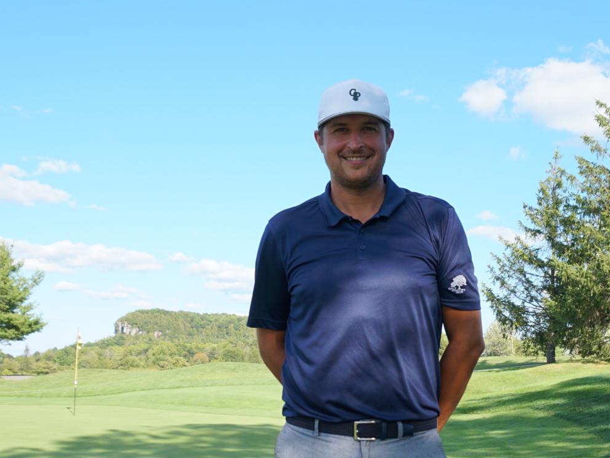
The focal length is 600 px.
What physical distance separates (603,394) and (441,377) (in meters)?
13.7

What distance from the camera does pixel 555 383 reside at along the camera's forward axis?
1909 centimetres

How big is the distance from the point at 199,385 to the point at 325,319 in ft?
74.3

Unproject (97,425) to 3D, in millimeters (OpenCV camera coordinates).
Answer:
(-3686, 3485, 10625)

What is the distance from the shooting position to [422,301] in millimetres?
2090

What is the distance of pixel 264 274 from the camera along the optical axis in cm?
242

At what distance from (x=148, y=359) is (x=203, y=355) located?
5.03 metres

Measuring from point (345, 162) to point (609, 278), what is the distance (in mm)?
24110

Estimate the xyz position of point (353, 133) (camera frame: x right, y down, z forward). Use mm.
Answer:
(182, -362, 2275)

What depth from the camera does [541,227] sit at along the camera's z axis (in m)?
30.2

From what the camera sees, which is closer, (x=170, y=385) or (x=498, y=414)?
(x=498, y=414)

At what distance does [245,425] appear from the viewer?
36.6 ft

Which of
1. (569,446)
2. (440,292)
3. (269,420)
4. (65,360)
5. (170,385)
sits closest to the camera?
(440,292)

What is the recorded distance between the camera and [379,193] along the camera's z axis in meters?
2.32

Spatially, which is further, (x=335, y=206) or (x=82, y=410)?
(x=82, y=410)

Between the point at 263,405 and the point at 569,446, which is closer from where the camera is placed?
the point at 569,446

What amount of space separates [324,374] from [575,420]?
1214 cm

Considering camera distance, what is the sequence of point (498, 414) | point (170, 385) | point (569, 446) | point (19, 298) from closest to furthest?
point (569, 446)
point (498, 414)
point (170, 385)
point (19, 298)

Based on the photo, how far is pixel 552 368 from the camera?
2649 centimetres

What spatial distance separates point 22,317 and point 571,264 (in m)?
29.2

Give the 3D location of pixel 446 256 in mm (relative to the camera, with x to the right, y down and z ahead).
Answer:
(518, 101, 2198)

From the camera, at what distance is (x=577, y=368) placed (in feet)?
87.1

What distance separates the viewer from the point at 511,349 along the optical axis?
7697 centimetres
